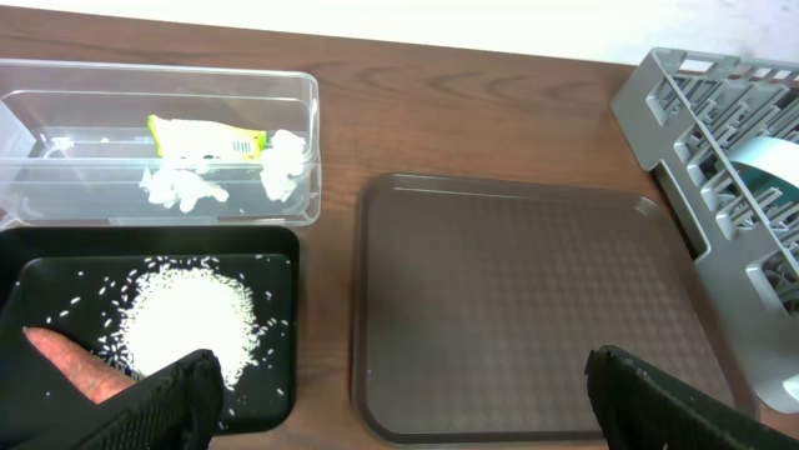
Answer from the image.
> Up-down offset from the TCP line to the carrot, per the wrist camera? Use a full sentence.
Seen from the wrist camera, the carrot sits off the gripper axis vertically, at 18.2 cm down.
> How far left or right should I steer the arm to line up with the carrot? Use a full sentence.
Seen from the wrist camera, the carrot is offset from the fingertips by 24.5 cm left.
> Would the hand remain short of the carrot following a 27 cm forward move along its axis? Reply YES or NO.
NO
